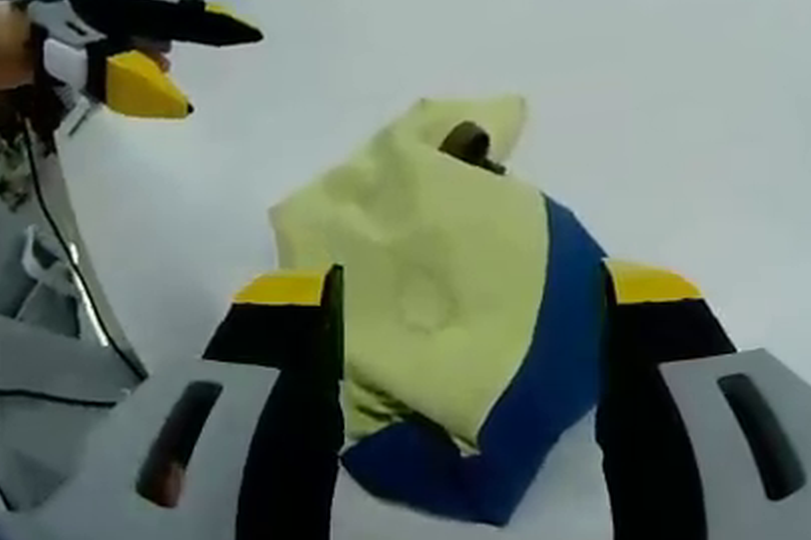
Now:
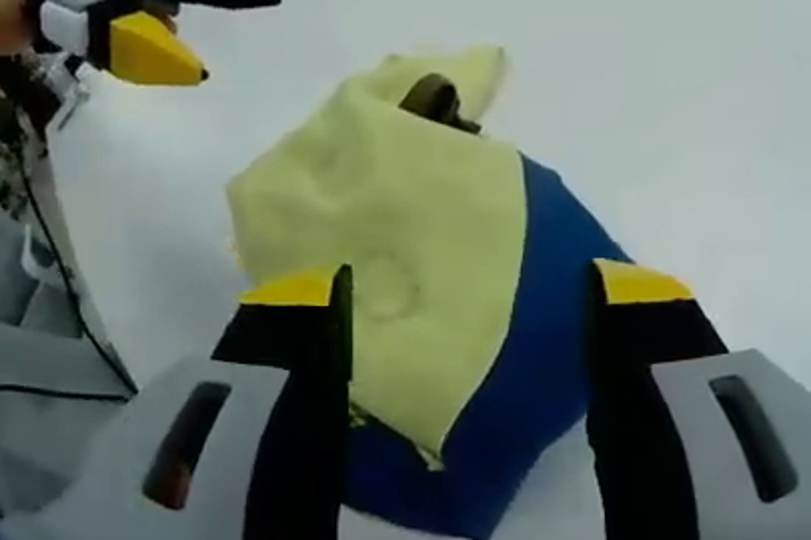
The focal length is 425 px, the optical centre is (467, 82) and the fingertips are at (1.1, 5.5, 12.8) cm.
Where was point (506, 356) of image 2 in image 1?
[531, 361]
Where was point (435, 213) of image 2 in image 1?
[469, 240]
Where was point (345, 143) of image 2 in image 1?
[390, 180]
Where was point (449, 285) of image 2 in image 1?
[481, 300]
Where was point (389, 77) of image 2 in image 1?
[428, 123]
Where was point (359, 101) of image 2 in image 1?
[403, 144]
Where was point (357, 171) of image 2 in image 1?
[402, 205]
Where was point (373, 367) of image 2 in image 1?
[416, 369]
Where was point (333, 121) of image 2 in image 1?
[378, 160]
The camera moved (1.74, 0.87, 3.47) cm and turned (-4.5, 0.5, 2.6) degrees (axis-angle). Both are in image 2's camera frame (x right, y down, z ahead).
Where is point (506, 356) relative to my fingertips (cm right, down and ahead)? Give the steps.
Match in image 1: (531, 361)
Lens distortion: too large to triangulate
Depth by eye ≈ 13.1 cm
Right of the camera ≈ 1.4 cm
Down from the camera ≈ 10.0 cm
Offset = (right, down, depth) - fingertips = (1.4, 10.0, 13.1) - (1.1, 5.5, 12.8) = (0.3, 4.5, 0.3) cm
Between the fingers? no
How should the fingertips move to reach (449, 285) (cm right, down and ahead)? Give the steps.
Match in image 1: (481, 300)
Lens distortion: too large to triangulate
Depth by eye ≈ 15.7 cm
Right of the camera ≈ -0.7 cm
Down from the camera ≈ 8.2 cm
Offset = (right, down, depth) - fingertips = (-0.7, 8.2, 15.7) - (1.1, 5.5, 12.8) = (-1.8, 2.7, 2.9) cm
Between the fingers? no
